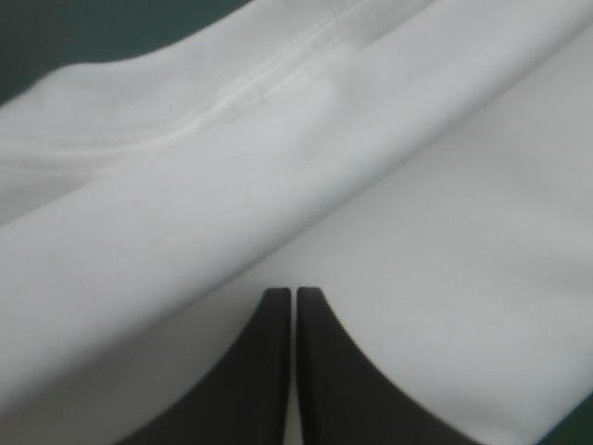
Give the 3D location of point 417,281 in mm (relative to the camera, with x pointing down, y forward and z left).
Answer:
(25, 141, -38)

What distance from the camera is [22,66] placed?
0.116m

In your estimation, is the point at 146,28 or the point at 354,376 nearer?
the point at 354,376

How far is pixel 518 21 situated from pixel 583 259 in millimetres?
82

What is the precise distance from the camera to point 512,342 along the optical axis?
0.489ft

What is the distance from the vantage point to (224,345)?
12.7 centimetres

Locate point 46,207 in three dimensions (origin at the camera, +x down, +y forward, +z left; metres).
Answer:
(0.002, 0.116, 0.062)

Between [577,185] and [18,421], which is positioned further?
[577,185]

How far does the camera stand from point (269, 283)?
5.15 inches

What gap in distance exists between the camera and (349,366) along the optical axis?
80 mm

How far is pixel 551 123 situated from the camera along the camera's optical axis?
6.14 inches

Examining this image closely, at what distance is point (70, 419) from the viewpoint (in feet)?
0.384

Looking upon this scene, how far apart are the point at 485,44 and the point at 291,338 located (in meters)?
0.109

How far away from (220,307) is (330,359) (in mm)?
53

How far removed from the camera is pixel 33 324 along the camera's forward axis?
0.112 meters

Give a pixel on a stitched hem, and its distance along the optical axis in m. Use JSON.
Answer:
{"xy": [269, 80], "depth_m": 0.130}

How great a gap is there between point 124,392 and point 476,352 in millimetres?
105
